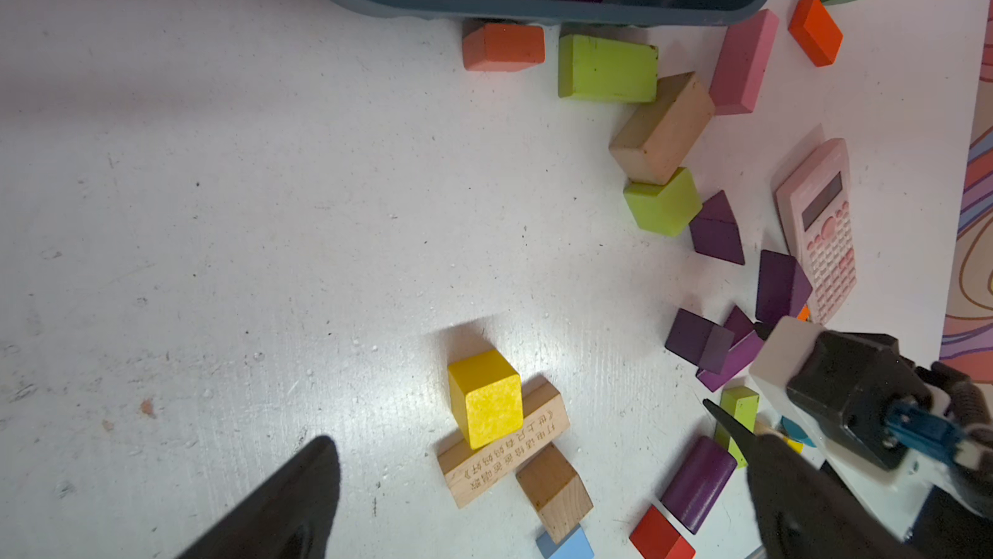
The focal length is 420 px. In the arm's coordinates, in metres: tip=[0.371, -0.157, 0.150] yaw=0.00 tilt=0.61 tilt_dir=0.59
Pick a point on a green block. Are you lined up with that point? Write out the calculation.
Green block: at (606, 69)
Spot straight below the gripper: (407, 298)
Gap right in the picture ~ 0.105 m
Gap up in the picture ~ 0.108 m
Picture right, in the arm's axes = (cos(yaw), sin(yaw)) = (cos(0.00), sin(0.00)) = (1.000, 0.000)
Picture up, in the arm's axes = (-sin(yaw), cos(yaw)) = (0.000, 1.000)
Move = gap right * picture right + gap up * picture up = 0.105 * (1.000, 0.000) + 0.108 * (0.000, 1.000) = (0.105, 0.108) m
Target = tip + move = (0.371, -0.157) + (0.105, 0.108) = (0.476, -0.049) m
Distance to move = sqrt(0.105**2 + 0.108**2) = 0.151 m
Lined up (within 0.02 m)? 0.151 >= 0.02, so no
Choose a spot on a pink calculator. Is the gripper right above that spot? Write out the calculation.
Pink calculator: at (812, 195)
Spot straight below the gripper: (407, 298)
Gap right in the picture ~ 0.315 m
Gap up in the picture ~ 0.035 m
Picture right, in the arm's axes = (cos(yaw), sin(yaw)) = (cos(0.00), sin(0.00)) = (1.000, 0.000)
Picture up, in the arm's axes = (-sin(yaw), cos(yaw)) = (0.000, 1.000)
Move = gap right * picture right + gap up * picture up = 0.315 * (1.000, 0.000) + 0.035 * (0.000, 1.000) = (0.315, 0.035) m
Target = tip + move = (0.371, -0.157) + (0.315, 0.035) = (0.686, -0.122) m
Distance to move = sqrt(0.315**2 + 0.035**2) = 0.317 m
Lined up (within 0.02 m)? 0.317 >= 0.02, so no
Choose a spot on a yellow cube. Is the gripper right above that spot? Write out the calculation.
Yellow cube: at (484, 382)
Spot straight below the gripper: (407, 298)
Gap right in the picture ~ 0.029 m
Gap up in the picture ~ -0.038 m
Picture right, in the arm's axes = (cos(yaw), sin(yaw)) = (cos(0.00), sin(0.00)) = (1.000, 0.000)
Picture up, in the arm's axes = (-sin(yaw), cos(yaw)) = (0.000, 1.000)
Move = gap right * picture right + gap up * picture up = 0.029 * (1.000, 0.000) + (-0.038) * (0.000, 1.000) = (0.029, -0.038) m
Target = tip + move = (0.371, -0.157) + (0.029, -0.038) = (0.400, -0.195) m
Distance to move = sqrt(0.029**2 + (-0.038)**2) = 0.048 m
Lined up (within 0.02 m)? 0.048 >= 0.02, so no
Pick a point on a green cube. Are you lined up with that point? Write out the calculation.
Green cube: at (664, 208)
Spot straight below the gripper: (407, 298)
Gap right in the picture ~ 0.140 m
Gap up in the picture ~ 0.036 m
Picture right, in the arm's axes = (cos(yaw), sin(yaw)) = (cos(0.00), sin(0.00)) = (1.000, 0.000)
Picture up, in the arm's axes = (-sin(yaw), cos(yaw)) = (0.000, 1.000)
Move = gap right * picture right + gap up * picture up = 0.140 * (1.000, 0.000) + 0.036 * (0.000, 1.000) = (0.140, 0.036) m
Target = tip + move = (0.371, -0.157) + (0.140, 0.036) = (0.511, -0.121) m
Distance to move = sqrt(0.140**2 + 0.036**2) = 0.145 m
Lined up (within 0.02 m)? 0.145 >= 0.02, so no
